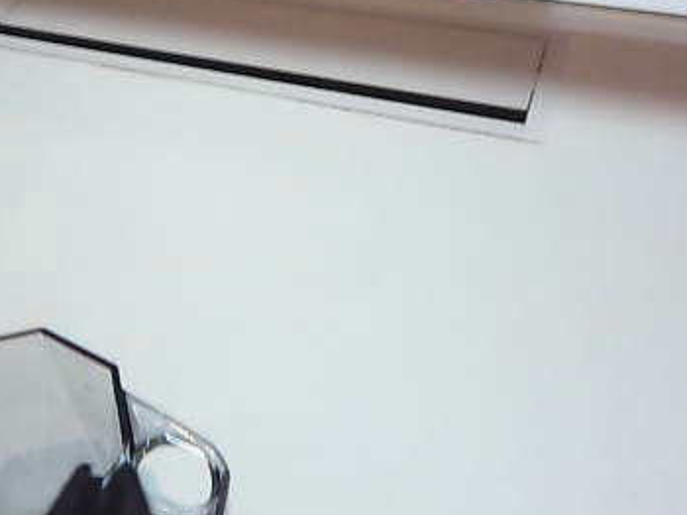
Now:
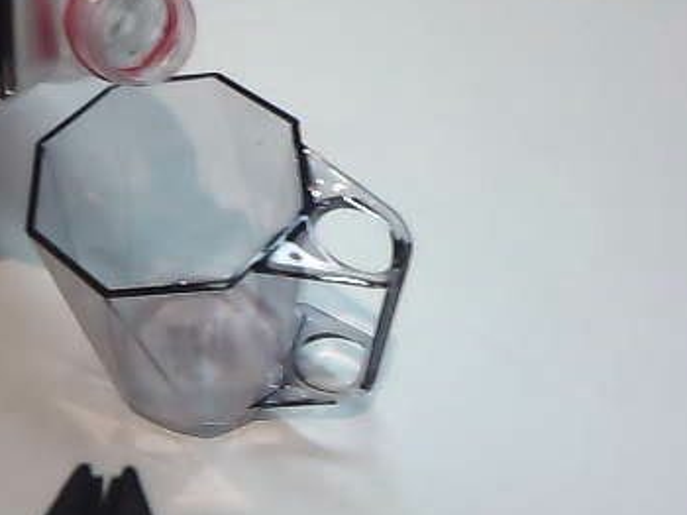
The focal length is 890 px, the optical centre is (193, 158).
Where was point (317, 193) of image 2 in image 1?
[139, 436]
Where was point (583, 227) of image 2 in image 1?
[404, 415]
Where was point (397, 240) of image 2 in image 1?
[214, 471]
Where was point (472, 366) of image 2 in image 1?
out of view
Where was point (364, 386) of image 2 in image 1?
out of view
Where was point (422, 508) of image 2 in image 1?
out of view
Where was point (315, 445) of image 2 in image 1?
out of view
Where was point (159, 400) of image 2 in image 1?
out of view
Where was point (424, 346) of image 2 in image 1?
out of view
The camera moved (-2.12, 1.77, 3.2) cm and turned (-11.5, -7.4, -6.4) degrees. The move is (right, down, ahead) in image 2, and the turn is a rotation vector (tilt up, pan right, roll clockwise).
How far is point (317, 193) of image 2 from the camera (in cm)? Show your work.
Same point in image 1: (139, 436)
Lens distortion: small
Corrected for the turn = (139, 436) rotated by (11.5, 7.4, 6.4) degrees = (234, 248)
Disparity in x = 234 - 317 = -83 px
Pixels from centre = 234 - 193 = 41 px
Depth = (focal length * move right - pixels from centre * move ahead) / disparity = (890 * (-2.12) - 41 * 3.2) / (-83) = (-1886.8 - 131.2) / (-83) = -2018 / (-83) = 24.3 cm
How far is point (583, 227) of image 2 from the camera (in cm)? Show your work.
Same point in image 1: (404, 415)
Lens distortion: small
Corrected for the turn = (404, 415) rotated by (11.5, 7.4, 6.4) degrees = (498, 264)
Disparity in x = 498 - 583 = -85 px
Pixels from centre = 498 - 193 = 305 px
Depth = (focal length * move right - pixels from centre * move ahead) / disparity = (890 * (-2.12) - 305 * 3.2) / (-85) = (-1886.8 - 976) / (-85) = -2862.8 / (-85) = 33.7 cm
